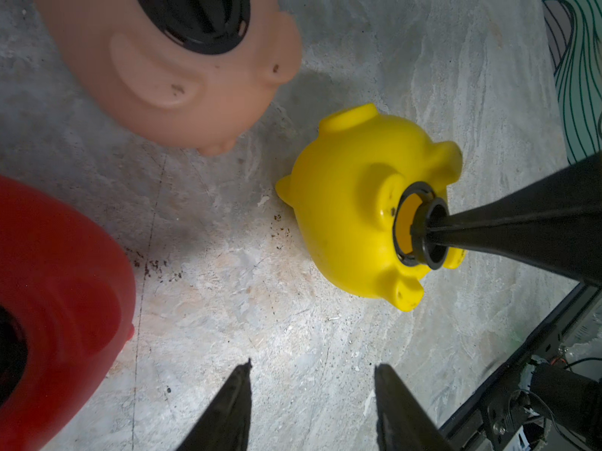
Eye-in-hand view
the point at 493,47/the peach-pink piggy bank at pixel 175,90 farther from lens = point at 493,47
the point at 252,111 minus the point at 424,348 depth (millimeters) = -146
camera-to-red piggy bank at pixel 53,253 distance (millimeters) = 89
